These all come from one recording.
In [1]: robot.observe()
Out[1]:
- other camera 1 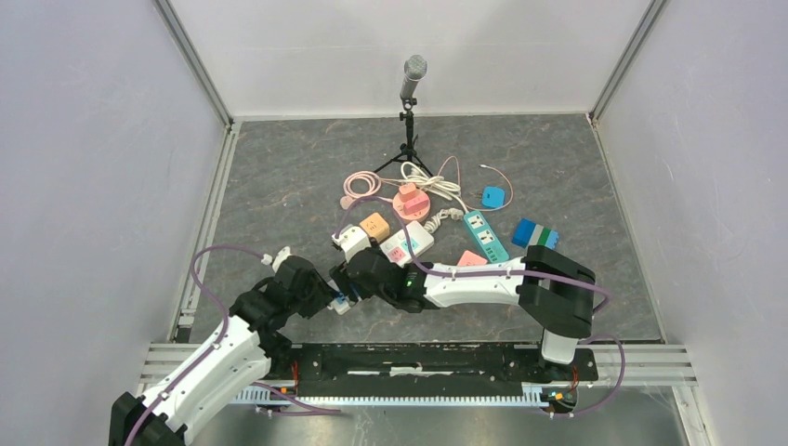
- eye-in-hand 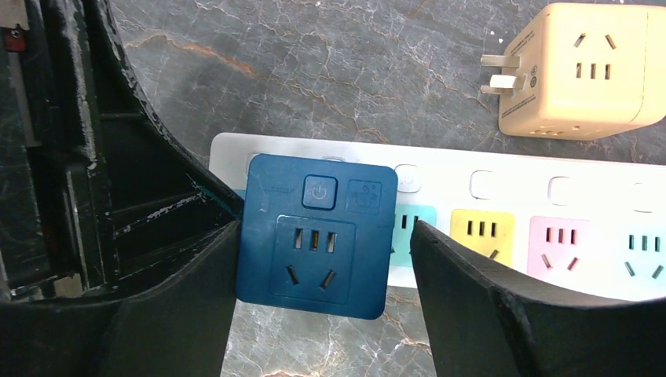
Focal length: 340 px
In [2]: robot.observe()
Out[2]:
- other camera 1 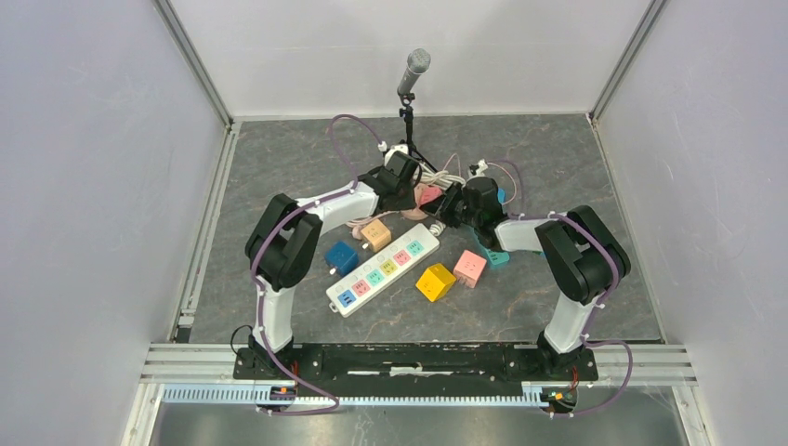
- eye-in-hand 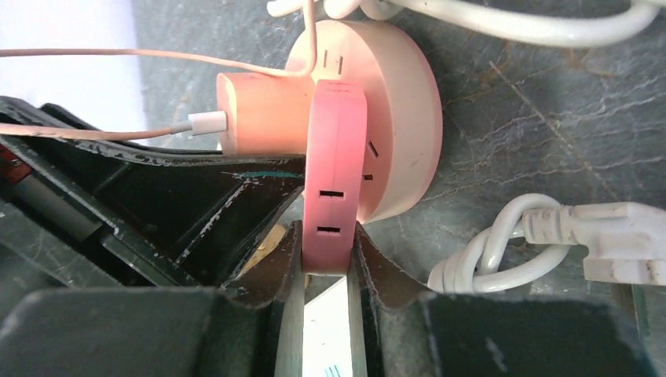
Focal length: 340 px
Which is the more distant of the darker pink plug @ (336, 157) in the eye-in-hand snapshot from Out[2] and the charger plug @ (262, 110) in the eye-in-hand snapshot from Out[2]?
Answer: The charger plug
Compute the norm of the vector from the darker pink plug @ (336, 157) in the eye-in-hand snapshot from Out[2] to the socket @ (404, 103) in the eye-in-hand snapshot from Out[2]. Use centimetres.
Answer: 4.5 centimeters
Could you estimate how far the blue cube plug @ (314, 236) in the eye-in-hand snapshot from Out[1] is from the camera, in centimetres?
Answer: 12.9 centimeters
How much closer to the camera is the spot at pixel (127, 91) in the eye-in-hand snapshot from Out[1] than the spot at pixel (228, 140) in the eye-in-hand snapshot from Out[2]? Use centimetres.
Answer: 5.1 centimeters
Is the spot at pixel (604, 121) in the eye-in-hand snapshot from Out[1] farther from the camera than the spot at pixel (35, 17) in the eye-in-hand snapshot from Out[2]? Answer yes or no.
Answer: No
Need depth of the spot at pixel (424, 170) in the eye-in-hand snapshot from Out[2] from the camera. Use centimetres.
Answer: 14.2 centimeters
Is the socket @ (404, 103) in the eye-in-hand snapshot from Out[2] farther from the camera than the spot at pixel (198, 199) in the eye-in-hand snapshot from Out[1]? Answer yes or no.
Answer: No
